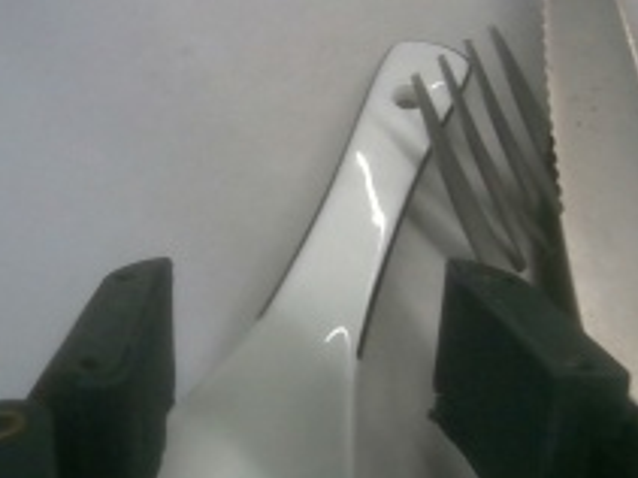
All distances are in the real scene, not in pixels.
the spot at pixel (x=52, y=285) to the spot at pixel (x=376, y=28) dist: 0.089 m.
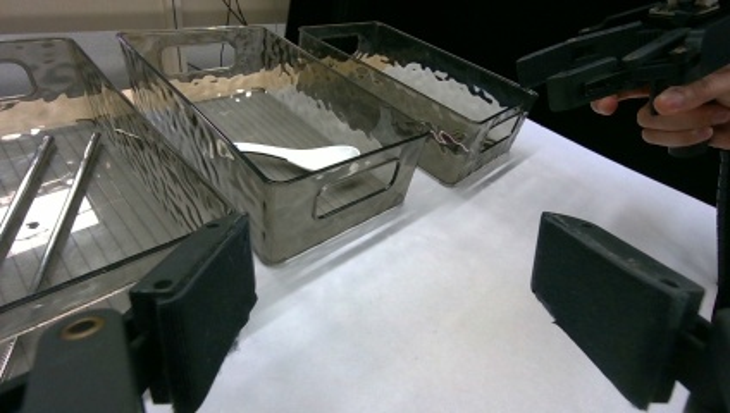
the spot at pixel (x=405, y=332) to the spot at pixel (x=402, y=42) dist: 0.430 m.
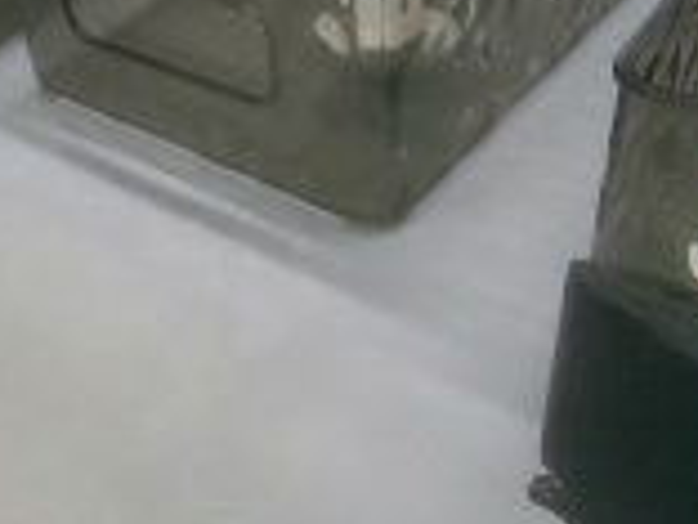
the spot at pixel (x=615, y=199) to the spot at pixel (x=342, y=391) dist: 0.075 m.
